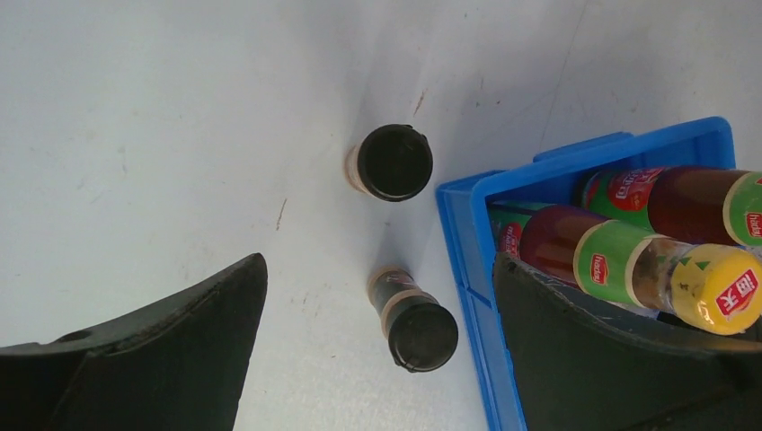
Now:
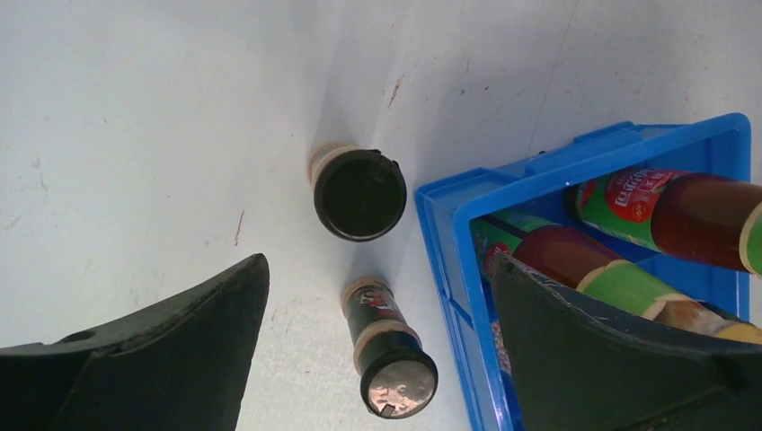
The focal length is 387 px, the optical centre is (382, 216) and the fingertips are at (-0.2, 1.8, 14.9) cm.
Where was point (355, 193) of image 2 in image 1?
[391, 158]
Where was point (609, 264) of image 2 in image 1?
[605, 220]
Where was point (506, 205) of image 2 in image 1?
[517, 185]
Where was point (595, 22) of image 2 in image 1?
[591, 51]
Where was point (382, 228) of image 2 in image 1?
[412, 190]
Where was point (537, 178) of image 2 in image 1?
[544, 163]
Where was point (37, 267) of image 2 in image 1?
[109, 239]
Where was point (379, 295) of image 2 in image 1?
[403, 277]
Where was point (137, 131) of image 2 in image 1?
[204, 126]
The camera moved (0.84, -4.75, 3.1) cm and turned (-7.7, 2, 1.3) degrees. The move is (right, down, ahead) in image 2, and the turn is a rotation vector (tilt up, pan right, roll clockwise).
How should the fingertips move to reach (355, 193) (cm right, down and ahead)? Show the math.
In image 1: (391, 158)
Lens distortion: small
Without the rotation = (391, 158) rotated by (7.7, -2, -1.3) degrees = (376, 103)
Disparity in y = 103 - 193 = -90 px
Pixels from centre = 103 - 216 = -113 px
Depth = (focal length × move down - pixels from centre × move ahead) / disparity = (387 × (-4.75) - (-113) × 3.1) / (-90) = (-1838.25 - (-350.3)) / (-90) = -1487.95 / (-90) = 16.5 cm
Right of the camera = (x - centre x) × depth / focal length = (355 - 382) × 16.5 / 387 = -1.2 cm
Down from the camera = (y - centre y) × depth / focal length = (193 - 216) × 16.5 / 387 = -1.0 cm
Offset = (right, down, depth) - fingertips = (-1.2, -1.0, 16.5) - (-0.2, 1.8, 14.9) = (-1.0, -2.8, 1.6) cm
Between the fingers? no
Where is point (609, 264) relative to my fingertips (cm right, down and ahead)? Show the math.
In image 1: (605, 220)
Lens distortion: small
Without the rotation = (605, 220) rotated by (7.7, -2, -1.3) degrees = (589, 163)
Disparity in y = 163 - 264 = -101 px
Pixels from centre = 163 - 216 = -53 px
Depth = (focal length × move down - pixels from centre × move ahead) / disparity = (387 × (-4.75) - (-53) × 3.1) / (-101) = (-1838.25 - (-164.3)) / (-101) = -1673.95 / (-101) = 16.6 cm
Right of the camera = (x - centre x) × depth / focal length = (609 - 382) × 16.6 / 387 = 9.7 cm
Down from the camera = (y - centre y) × depth / focal length = (264 - 216) × 16.6 / 387 = 2.1 cm
Offset = (right, down, depth) - fingertips = (9.7, 2.1, 16.6) - (-0.2, 1.8, 14.9) = (9.9, 0.3, 1.7) cm
Between the fingers? no
